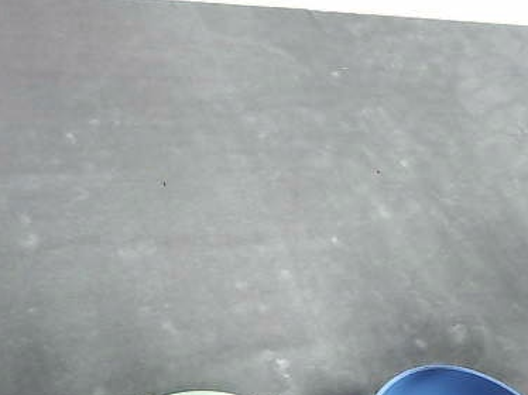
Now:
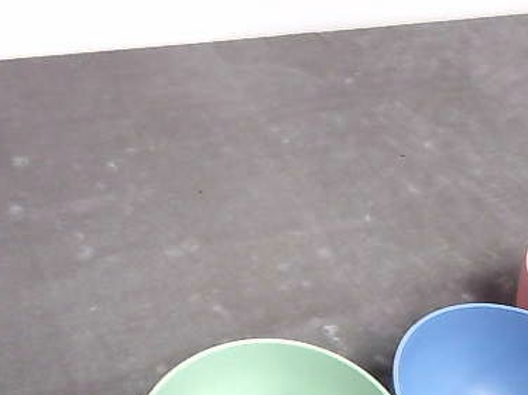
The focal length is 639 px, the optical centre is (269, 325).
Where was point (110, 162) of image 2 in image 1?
[69, 134]
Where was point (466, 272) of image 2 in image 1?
[423, 315]
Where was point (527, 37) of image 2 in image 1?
[518, 53]
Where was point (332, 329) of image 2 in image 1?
[283, 364]
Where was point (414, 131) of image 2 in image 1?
[393, 145]
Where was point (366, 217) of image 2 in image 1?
[332, 239]
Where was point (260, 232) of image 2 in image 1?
[222, 241]
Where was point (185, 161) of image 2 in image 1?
[152, 144]
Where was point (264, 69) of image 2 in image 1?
[248, 45]
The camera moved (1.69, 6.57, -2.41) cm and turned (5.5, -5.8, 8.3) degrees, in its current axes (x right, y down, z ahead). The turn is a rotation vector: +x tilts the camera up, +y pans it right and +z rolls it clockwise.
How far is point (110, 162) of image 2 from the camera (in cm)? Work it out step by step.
In image 1: (69, 134)
Lens distortion: small
Without the rotation = (69, 134) rotated by (-5.5, 5.8, -8.3) degrees = (122, 228)
Shift in y = 228 - 162 = 66 px
Pixels from centre = 228 - 325 = -97 px
Depth = (focal length * move down - pixels from centre * move ahead) / shift = (639 * 6.57 - (-97) * (-2.41)) / 66 = (4198.23 - 233.77) / 66 = 3964.46 / 66 = 60.1 cm
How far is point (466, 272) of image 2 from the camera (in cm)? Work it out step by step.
In image 1: (423, 315)
Lens distortion: small
Without the rotation = (423, 315) rotated by (-5.5, 5.8, -8.3) degrees = (495, 349)
Shift in y = 349 - 272 = 77 px
Pixels from centre = 349 - 325 = 24 px
Depth = (focal length * move down - pixels from centre * move ahead) / shift = (639 * 6.57 - 24 * (-2.41)) / 77 = (4198.23 - (-57.84)) / 77 = 4256.07 / 77 = 55.3 cm
